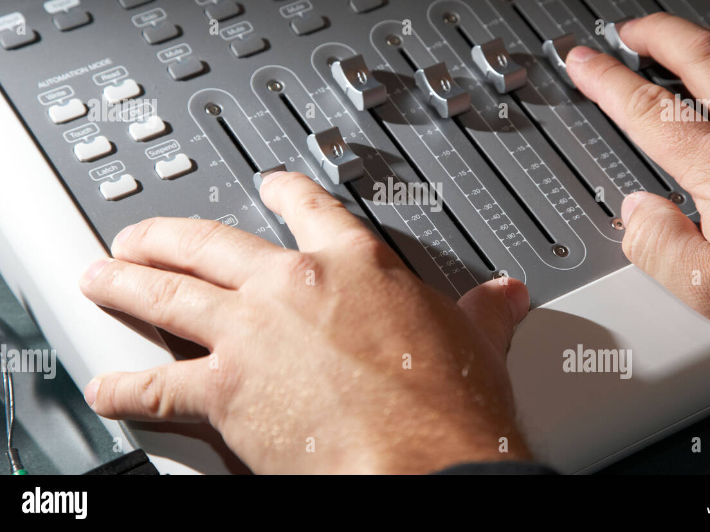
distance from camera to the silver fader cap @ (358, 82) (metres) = 0.483
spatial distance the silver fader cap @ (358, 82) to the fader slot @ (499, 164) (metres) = 0.062
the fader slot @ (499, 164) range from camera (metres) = 0.479
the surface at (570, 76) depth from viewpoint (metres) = 0.503
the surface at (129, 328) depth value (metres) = 0.433
